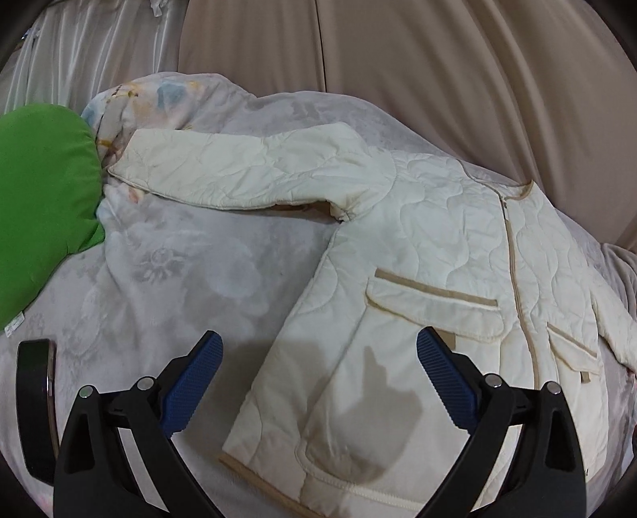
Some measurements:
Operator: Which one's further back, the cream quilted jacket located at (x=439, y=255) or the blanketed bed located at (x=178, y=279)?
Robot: cream quilted jacket
